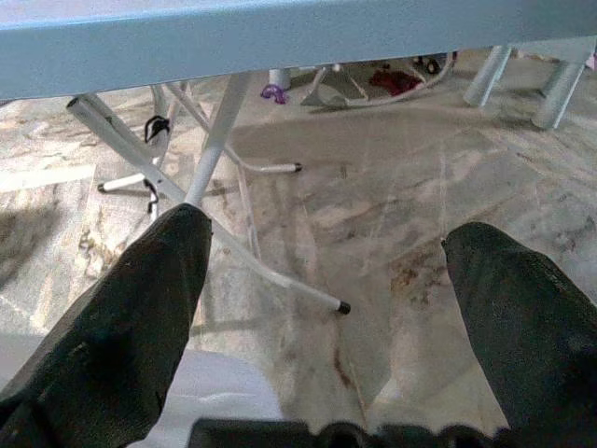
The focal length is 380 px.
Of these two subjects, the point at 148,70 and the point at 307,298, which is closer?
the point at 148,70

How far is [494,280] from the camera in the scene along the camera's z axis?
8.0 centimetres

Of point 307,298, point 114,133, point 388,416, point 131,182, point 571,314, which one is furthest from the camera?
point 131,182

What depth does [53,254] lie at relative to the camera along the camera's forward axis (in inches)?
38.43

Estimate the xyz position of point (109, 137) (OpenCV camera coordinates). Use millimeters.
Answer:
(-255, -112, 511)

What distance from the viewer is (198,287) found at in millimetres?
91

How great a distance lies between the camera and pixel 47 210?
106.5 cm

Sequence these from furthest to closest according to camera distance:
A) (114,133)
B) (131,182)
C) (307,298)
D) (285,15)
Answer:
(131,182) > (307,298) > (114,133) > (285,15)

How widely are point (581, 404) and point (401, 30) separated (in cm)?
21.8

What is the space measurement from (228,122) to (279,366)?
1.774 ft

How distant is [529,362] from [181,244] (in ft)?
0.23

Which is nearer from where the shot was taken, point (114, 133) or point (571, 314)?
point (571, 314)

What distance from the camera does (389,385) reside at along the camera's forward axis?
782 millimetres

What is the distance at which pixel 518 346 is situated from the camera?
7.2 cm

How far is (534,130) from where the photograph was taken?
4.391 feet

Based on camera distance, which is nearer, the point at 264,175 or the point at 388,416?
the point at 388,416

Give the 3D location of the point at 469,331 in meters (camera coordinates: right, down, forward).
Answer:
(0.041, 0.027, 0.091)

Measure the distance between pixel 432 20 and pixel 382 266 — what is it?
77.4cm

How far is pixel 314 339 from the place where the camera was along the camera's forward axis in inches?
33.04

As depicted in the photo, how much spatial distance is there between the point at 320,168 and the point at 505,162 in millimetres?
603

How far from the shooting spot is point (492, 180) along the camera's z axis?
1166mm

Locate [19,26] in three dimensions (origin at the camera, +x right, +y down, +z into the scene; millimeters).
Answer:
(-137, -95, 187)

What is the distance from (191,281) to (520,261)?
0.227 feet
